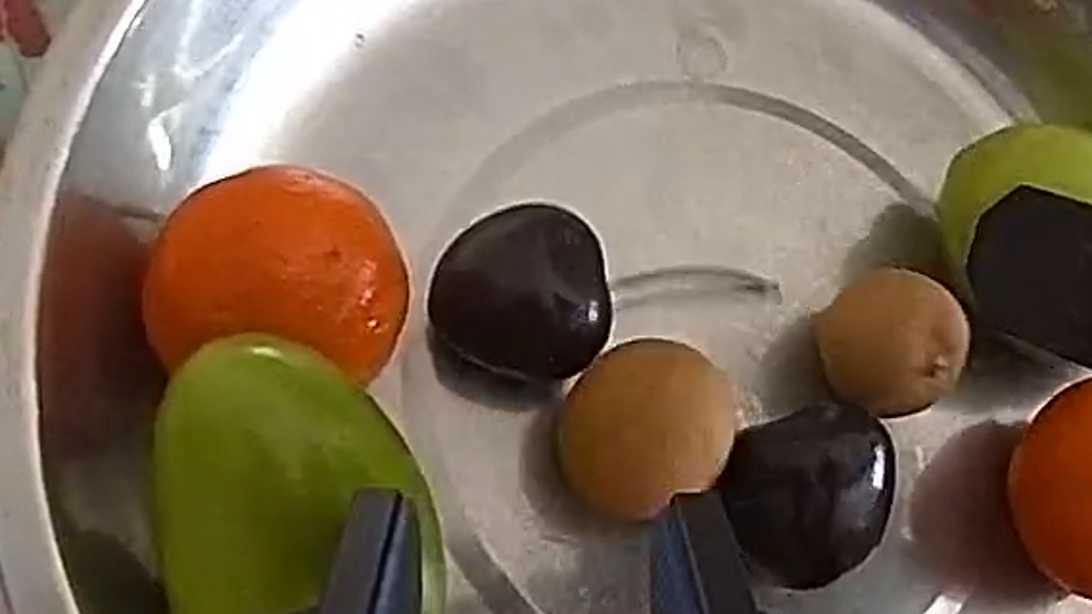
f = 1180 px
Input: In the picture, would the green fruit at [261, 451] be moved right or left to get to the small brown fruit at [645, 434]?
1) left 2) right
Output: 2)
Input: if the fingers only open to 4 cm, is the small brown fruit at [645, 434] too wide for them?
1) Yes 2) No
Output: 2)
